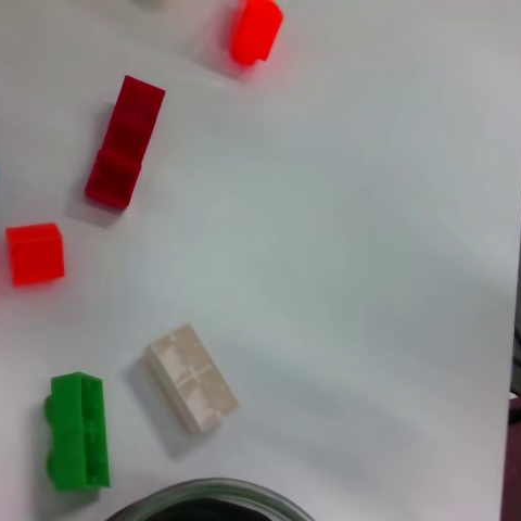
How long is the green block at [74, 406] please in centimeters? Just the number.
3.3

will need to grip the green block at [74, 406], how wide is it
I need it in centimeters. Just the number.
1.5

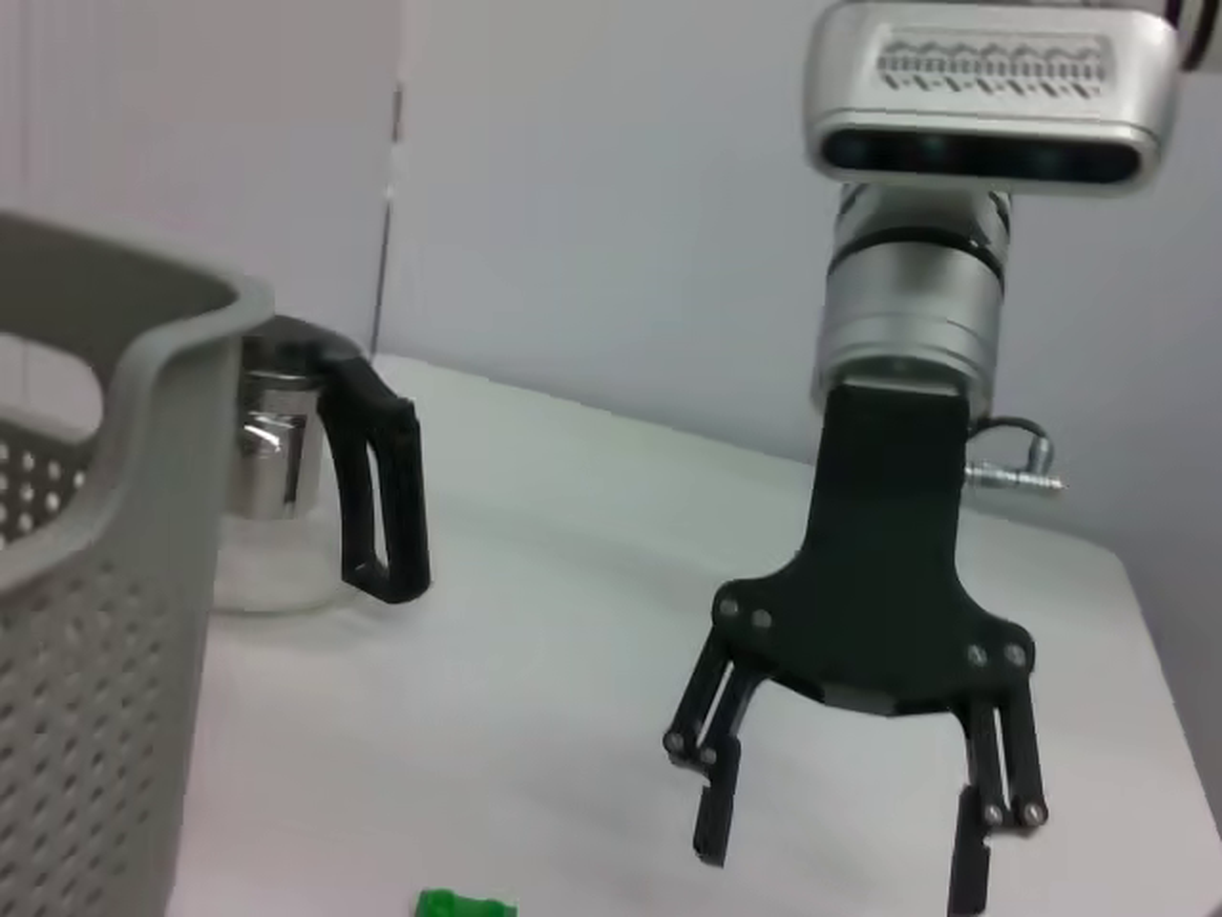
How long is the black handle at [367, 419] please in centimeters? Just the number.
10.9

